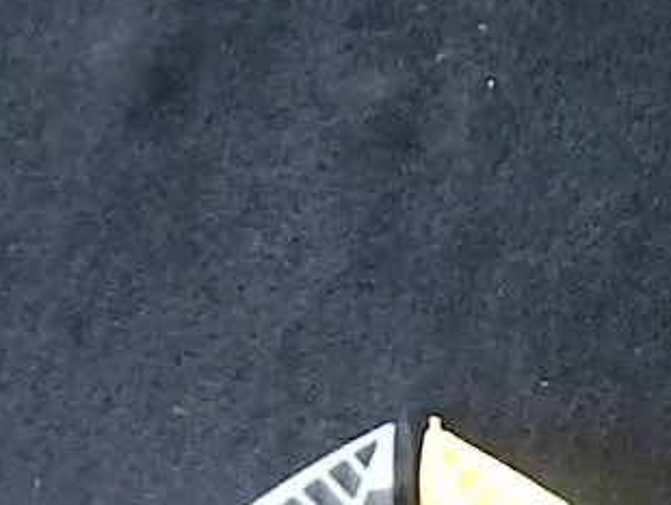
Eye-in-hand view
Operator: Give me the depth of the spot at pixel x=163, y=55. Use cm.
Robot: 14.1 centimeters
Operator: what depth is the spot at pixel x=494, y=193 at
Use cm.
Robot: 12.9 centimeters
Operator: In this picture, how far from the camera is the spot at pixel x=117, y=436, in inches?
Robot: 5.4 inches
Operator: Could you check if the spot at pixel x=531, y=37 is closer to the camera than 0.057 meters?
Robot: Nope
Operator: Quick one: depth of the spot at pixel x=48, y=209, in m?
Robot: 0.143 meters
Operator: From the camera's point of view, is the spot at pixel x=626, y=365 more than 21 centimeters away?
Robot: Nope
